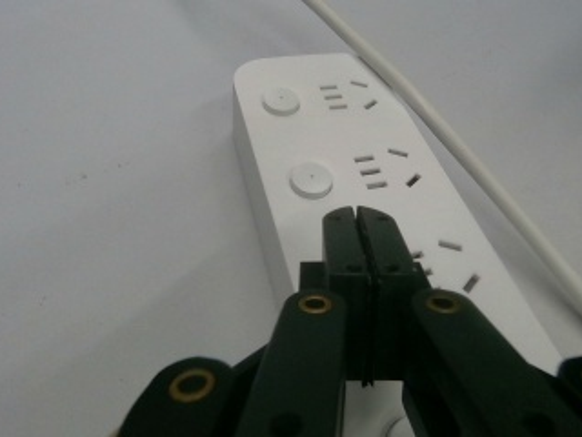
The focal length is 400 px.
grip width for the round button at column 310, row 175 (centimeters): 1.4
